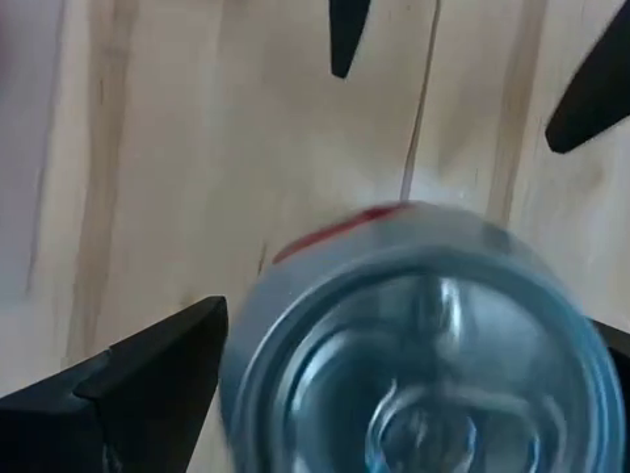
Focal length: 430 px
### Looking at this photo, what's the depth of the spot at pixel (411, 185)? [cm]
16.5

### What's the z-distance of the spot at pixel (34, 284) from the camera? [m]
0.169

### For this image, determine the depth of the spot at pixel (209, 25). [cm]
16.3

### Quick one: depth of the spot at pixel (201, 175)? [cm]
16.6

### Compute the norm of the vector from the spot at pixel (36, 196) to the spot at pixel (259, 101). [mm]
93

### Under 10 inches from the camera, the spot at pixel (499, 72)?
Yep

